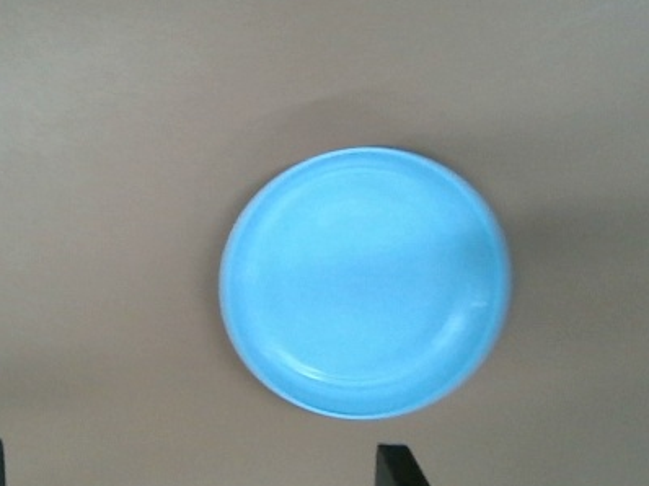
Query: to reach the plate located at (364,282) do the jaws go right? Answer yes or no.
Result: yes
